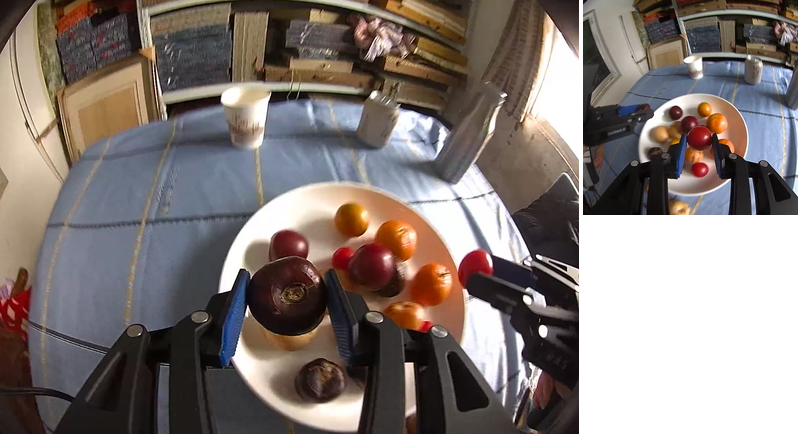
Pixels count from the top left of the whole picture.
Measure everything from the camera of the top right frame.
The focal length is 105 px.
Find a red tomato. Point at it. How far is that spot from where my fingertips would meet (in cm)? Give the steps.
Where the fingertips would meet: pixel (700, 138), depth ≈ 12.9 cm
Red tomato: pixel (699, 138), depth ≈ 10.9 cm
Ahead = object depth - fingertip depth = 10.9 - 12.9 = -2.0 cm
Right of the fingertips ≈ -0.1 cm
Down from the fingertips ≈ -0.6 cm
Total distance = √(ahead² + right² + down²) = √((-2.0)² + (-0.1)² + (-0.6)²) = 2.1 cm
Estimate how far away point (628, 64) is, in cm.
107.0
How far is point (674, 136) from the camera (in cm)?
22.5
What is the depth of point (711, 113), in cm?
27.6
